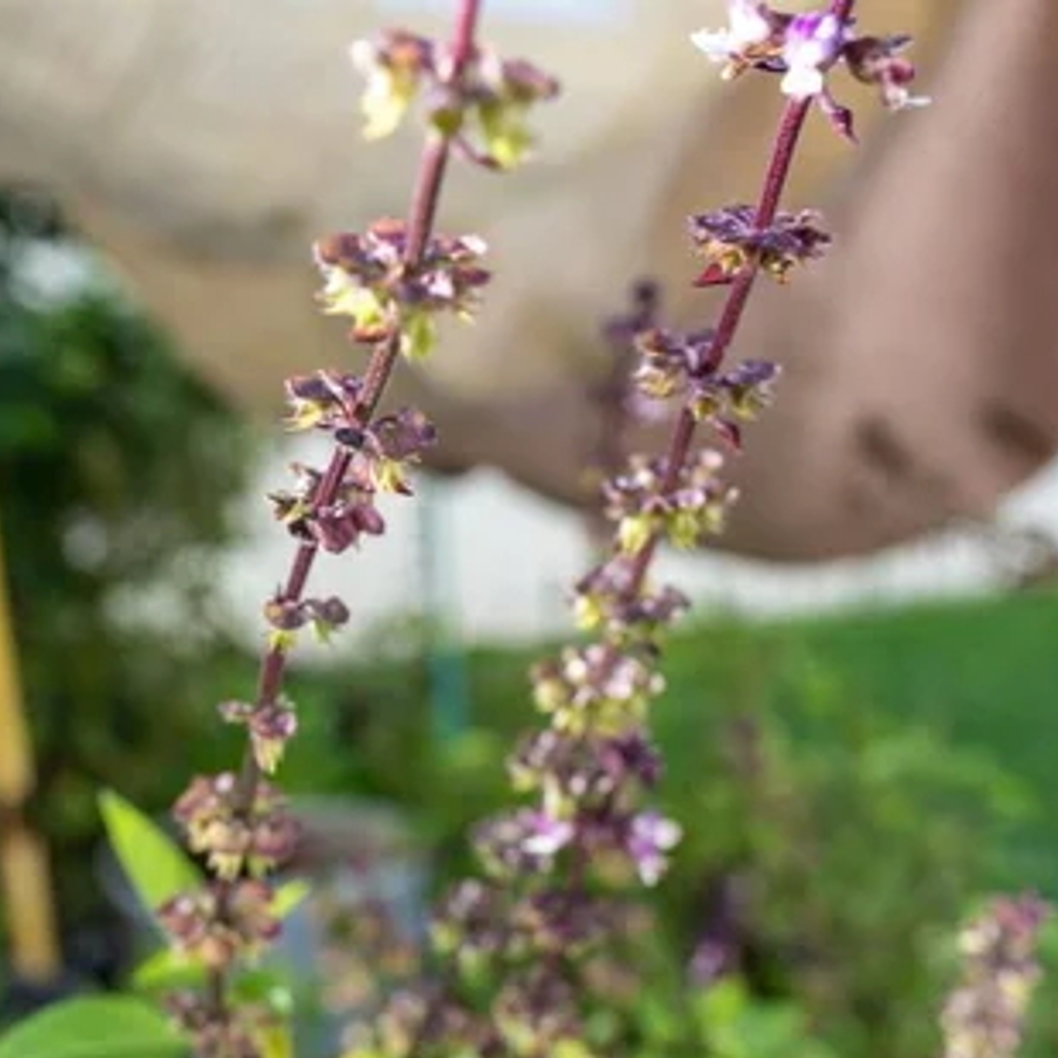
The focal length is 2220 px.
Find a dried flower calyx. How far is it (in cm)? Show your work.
Location: (453, 94)
Edges: (350, 59), (529, 114)
Size in the image = sqrt((529 - 350)^2 + (114 - 59)^2) = 187 px
Physical size ≈ 2.2 cm
Depth = focal length * physical size / size in the image = 2220 * 2.2 / 187 = 26.1 cm
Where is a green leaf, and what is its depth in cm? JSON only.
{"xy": [77, 1049], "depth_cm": 38.4}
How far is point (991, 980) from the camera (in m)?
0.464
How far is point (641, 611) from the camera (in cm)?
34.8
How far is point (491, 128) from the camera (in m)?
0.265
